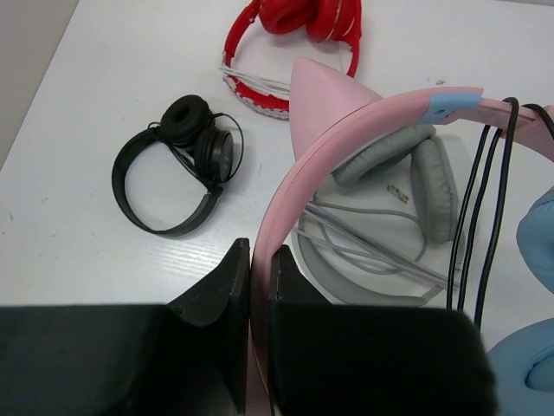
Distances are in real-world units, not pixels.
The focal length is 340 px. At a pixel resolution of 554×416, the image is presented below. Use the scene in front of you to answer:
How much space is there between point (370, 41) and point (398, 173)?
200 mm

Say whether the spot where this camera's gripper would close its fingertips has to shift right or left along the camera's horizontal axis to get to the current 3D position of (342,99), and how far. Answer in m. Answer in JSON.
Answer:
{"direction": "right", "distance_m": 0.033}

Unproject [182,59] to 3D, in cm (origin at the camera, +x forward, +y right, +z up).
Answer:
(49.6, -13.9, 22.2)

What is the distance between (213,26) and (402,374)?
567mm

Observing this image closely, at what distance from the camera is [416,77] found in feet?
1.485

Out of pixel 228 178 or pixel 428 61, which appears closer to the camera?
pixel 228 178

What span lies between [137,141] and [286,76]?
220mm

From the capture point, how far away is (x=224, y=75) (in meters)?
0.453

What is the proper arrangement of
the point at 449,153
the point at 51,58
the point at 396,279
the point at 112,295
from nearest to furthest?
1. the point at 449,153
2. the point at 396,279
3. the point at 112,295
4. the point at 51,58

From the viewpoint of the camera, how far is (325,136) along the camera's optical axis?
129 millimetres

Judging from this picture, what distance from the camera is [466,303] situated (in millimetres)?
378

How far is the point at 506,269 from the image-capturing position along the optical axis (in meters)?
0.383

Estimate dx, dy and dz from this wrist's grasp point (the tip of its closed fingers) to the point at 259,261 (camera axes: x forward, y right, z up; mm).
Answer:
(-28, 0, -1)

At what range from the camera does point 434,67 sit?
1.489ft

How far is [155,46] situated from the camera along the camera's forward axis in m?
0.507

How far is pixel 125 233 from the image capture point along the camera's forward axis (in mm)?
438

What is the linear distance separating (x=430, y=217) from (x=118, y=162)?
1.248 ft

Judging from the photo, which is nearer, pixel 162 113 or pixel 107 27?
pixel 162 113

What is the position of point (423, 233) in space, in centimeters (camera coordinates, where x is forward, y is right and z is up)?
(39.9, 17.3, -2.6)

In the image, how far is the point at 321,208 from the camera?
0.406 metres

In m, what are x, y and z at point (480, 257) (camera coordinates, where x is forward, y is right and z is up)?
(0.389, 0.235, -0.054)

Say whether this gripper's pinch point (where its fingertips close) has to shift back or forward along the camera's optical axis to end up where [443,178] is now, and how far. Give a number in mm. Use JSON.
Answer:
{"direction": "forward", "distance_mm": 173}

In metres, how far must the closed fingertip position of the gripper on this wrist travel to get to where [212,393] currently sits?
0.093

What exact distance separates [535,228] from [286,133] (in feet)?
1.080

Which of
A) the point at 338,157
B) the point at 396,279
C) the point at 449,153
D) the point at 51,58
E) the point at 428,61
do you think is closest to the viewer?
the point at 338,157

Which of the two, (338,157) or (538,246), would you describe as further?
(538,246)
